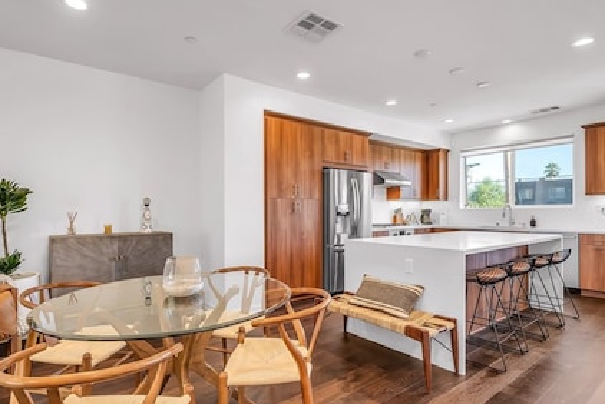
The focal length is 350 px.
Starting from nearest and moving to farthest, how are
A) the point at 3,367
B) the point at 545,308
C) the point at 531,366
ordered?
the point at 3,367, the point at 531,366, the point at 545,308

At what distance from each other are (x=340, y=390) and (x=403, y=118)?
4801 mm

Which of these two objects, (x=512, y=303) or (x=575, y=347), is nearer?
(x=575, y=347)

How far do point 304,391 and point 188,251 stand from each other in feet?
10.7

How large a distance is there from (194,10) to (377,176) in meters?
3.87

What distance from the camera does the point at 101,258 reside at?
11.5ft

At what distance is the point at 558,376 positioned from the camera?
98.5 inches

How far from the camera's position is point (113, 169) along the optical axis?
404 centimetres

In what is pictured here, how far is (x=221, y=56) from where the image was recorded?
368cm

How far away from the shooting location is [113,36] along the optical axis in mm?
3274

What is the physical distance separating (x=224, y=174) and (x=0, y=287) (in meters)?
2.24

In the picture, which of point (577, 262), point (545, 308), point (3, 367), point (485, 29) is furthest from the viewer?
point (577, 262)

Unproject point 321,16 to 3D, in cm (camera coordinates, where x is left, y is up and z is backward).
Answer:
(-15, 146, -298)

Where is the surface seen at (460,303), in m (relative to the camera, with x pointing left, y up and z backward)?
(-1.16, -0.76, -2.55)

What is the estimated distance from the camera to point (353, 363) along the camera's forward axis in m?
2.74

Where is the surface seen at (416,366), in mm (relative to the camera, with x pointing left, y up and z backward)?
(-901, -1311, -2689)

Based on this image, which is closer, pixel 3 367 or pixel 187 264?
pixel 3 367

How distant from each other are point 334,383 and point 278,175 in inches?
106

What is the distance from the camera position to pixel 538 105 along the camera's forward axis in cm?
541

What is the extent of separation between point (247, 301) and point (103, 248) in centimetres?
237

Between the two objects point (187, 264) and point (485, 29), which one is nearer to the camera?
point (187, 264)

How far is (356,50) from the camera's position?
359cm

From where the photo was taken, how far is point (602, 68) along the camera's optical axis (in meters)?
4.06
